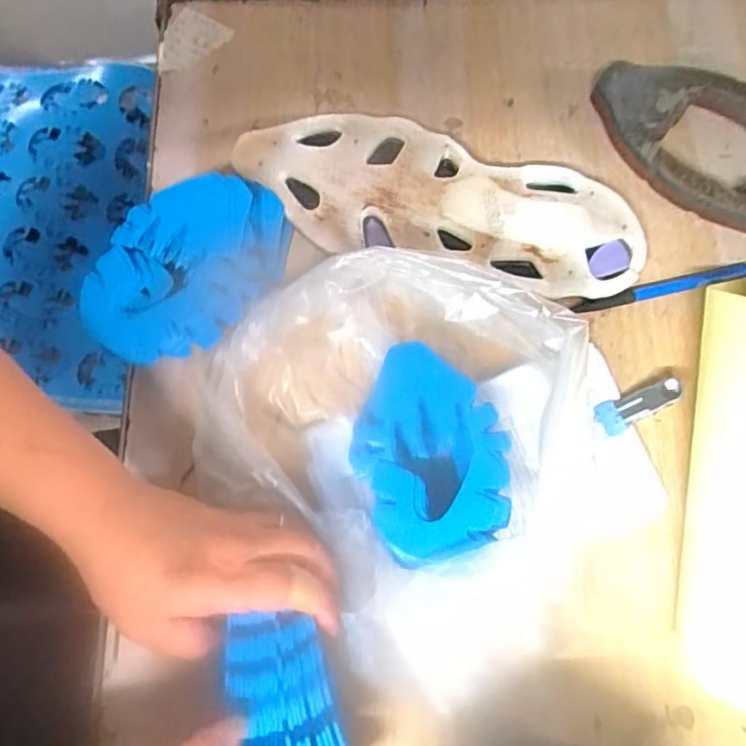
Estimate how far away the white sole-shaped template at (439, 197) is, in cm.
44.7
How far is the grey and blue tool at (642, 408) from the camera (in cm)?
40.9
